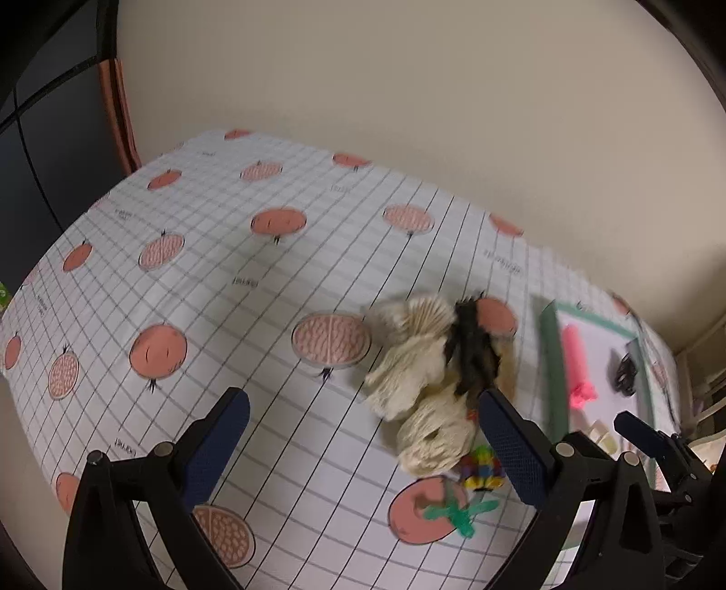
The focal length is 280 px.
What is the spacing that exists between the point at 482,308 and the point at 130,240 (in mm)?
490

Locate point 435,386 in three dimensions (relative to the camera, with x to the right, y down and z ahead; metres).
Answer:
(0.058, 0.058, 0.209)

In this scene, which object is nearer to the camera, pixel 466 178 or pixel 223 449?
pixel 223 449

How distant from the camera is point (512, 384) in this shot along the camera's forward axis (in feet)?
0.76

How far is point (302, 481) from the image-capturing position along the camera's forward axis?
0.614 feet

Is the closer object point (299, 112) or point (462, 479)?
point (462, 479)

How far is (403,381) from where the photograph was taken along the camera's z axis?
0.614ft

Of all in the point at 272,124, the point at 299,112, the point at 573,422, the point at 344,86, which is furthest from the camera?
the point at 272,124

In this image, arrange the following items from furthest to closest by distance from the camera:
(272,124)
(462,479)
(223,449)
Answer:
(272,124) → (462,479) → (223,449)

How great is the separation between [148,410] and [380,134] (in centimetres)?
55.0

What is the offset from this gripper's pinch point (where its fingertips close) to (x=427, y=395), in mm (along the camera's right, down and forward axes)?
(51, 29, 73)

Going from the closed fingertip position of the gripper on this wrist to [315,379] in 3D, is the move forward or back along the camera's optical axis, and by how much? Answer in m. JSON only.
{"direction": "forward", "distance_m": 0.106}

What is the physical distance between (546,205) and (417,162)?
25.3 centimetres

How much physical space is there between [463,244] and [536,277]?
125 mm

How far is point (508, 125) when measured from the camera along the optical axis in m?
0.33

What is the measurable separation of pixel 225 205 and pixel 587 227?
61.8 centimetres

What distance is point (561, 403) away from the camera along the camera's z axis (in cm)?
22.9

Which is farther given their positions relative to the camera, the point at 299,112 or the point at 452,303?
the point at 299,112

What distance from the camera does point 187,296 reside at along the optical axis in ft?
0.86

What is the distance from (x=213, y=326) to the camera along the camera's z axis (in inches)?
9.81

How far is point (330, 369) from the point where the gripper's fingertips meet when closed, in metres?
0.12

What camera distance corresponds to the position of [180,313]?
0.821ft

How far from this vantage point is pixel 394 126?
428mm

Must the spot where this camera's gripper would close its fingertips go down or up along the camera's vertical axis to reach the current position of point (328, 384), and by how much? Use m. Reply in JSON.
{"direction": "down", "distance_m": 0.028}

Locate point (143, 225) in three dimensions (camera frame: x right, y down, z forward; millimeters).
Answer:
(-333, -133, 313)

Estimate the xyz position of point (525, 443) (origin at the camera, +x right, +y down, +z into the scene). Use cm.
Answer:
(5.2, 4.2, 7.0)

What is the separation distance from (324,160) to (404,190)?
157 mm
